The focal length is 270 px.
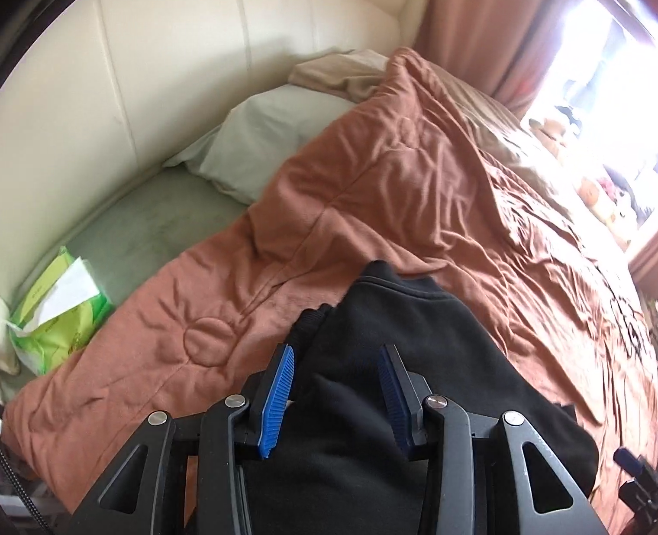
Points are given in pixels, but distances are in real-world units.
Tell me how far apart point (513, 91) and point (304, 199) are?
4.468 ft

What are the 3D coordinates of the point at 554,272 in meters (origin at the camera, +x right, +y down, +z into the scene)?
(0.482, 0.003, 0.421)

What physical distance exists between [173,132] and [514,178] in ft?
2.713

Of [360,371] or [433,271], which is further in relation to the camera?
[433,271]

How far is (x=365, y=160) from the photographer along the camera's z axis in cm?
29.8

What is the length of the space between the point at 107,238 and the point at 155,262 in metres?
0.093

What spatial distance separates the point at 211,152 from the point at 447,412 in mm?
379

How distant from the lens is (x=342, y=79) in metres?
0.346

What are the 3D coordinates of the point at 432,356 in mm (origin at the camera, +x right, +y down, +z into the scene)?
(73, 62, 172)

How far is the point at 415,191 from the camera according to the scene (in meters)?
0.323

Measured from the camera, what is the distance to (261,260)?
282 mm

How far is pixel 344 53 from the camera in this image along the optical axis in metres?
0.503

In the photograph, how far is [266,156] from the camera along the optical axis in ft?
1.027

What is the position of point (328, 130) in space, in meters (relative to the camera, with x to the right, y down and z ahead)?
(-0.001, -0.163, 0.288)

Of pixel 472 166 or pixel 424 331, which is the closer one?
pixel 424 331

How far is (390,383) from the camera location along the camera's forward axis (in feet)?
0.303

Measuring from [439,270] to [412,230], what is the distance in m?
0.065

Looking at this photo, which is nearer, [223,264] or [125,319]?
[125,319]

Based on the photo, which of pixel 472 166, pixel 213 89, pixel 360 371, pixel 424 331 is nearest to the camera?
pixel 360 371

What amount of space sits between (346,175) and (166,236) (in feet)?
0.769

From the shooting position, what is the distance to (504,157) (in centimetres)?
62.6

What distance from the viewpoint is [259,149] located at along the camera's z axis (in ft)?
1.025

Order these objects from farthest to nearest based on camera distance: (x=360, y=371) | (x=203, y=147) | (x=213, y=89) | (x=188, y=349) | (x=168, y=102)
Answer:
(x=203, y=147) > (x=213, y=89) > (x=168, y=102) > (x=188, y=349) > (x=360, y=371)
